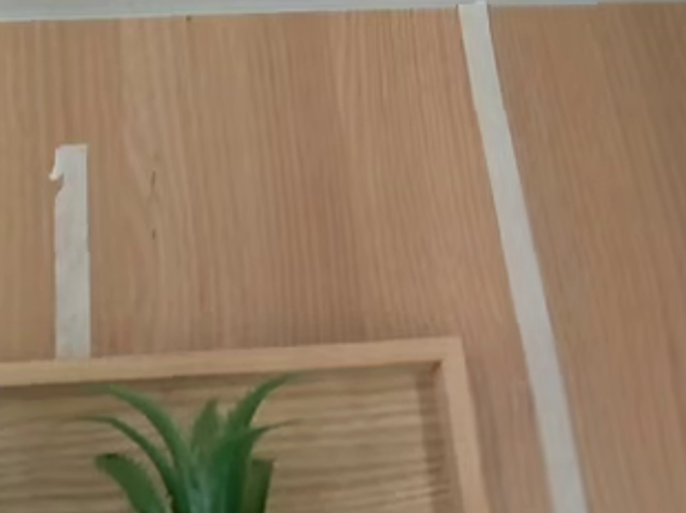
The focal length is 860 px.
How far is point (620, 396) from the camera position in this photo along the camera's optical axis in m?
0.306

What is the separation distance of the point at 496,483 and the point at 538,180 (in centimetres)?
12.1

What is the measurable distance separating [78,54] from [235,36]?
62mm

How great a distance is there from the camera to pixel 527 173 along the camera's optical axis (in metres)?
0.342

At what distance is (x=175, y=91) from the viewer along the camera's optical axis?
342 mm

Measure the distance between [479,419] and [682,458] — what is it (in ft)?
0.243

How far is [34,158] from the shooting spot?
324mm

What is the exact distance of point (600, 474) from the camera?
294 millimetres

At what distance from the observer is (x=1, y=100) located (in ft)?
1.094

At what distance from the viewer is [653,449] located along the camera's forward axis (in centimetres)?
29.9

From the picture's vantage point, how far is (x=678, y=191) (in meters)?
0.345

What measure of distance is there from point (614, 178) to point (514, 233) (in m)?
0.049

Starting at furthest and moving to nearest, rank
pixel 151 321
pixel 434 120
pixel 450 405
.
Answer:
pixel 434 120 → pixel 151 321 → pixel 450 405

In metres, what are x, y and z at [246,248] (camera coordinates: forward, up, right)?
(0.316, 0.002, -0.035)

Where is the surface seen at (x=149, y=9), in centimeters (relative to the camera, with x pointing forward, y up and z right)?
(35.6, 9.8, -7.8)

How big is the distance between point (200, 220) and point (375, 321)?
2.94 inches

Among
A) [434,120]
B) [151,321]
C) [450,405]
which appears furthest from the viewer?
[434,120]

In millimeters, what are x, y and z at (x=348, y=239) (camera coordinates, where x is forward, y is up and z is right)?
(322, 5, 2)

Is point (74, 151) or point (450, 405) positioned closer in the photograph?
point (450, 405)

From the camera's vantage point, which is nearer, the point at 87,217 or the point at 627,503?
the point at 627,503

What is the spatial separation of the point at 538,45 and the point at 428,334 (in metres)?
0.138

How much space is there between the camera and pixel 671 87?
0.366 meters

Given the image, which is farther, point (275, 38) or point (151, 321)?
point (275, 38)
